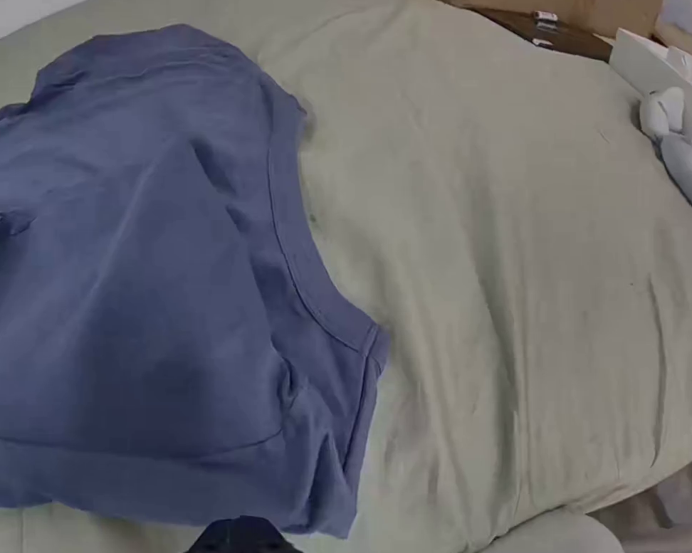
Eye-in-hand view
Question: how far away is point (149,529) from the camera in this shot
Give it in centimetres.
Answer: 13.2cm.

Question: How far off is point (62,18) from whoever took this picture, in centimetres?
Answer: 63.2cm.

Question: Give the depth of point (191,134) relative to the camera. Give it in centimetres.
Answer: 27.2cm.

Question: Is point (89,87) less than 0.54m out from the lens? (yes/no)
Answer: Yes.

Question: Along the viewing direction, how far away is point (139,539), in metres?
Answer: 0.128m.

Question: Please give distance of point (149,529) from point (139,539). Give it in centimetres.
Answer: 0.7cm.

